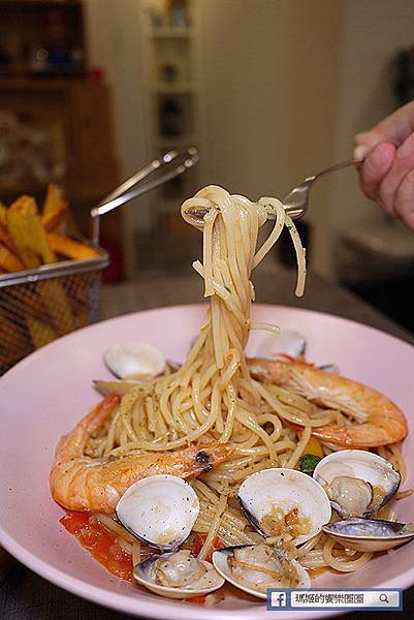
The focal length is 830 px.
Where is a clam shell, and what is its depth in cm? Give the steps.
Location: (230, 578)
Opposite edges: (213, 563), (310, 583)
Size in pixels = √((310 − 213)² + (583 − 563)²) = 99 px
True size ≈ 4.5 cm
Depth = focal length × true size ÷ size in pixels = 830 × 4.5 ÷ 99 = 37.7 cm
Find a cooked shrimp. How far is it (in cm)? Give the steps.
Location: (117, 472)
Opposite edges: (51, 472), (230, 452)
Size in pixels = √((230 − 51)² + (472 − 452)²) = 180 px
True size ≈ 9.4 cm
Depth = focal length × true size ÷ size in pixels = 830 × 9.4 ÷ 180 = 43.3 cm
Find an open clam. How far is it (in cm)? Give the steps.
Location: (278, 523)
Opposite edges: (247, 591), (299, 471)
Size in pixels = √((299 − 247)² + (591 − 471)²) = 131 px
True size ≈ 6.5 cm
Depth = focal length × true size ÷ size in pixels = 830 × 6.5 ÷ 131 = 41.2 cm
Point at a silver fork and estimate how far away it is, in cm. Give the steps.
Location: (289, 202)
Opposite edges: (192, 222), (361, 160)
Size in pixels = √((361 − 192)² + (222 − 160)²) = 180 px
True size ≈ 11.0 cm
Depth = focal length × true size ÷ size in pixels = 830 × 11.0 ÷ 180 = 50.7 cm
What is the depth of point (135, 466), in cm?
43.0
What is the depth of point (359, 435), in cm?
45.9
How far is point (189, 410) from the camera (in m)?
0.477
